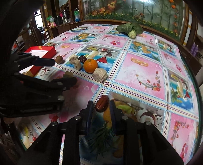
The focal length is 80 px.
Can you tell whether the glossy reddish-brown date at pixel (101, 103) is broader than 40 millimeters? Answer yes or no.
No.

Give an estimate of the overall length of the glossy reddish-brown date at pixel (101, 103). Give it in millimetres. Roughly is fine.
31

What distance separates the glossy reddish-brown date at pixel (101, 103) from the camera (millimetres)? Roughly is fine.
117

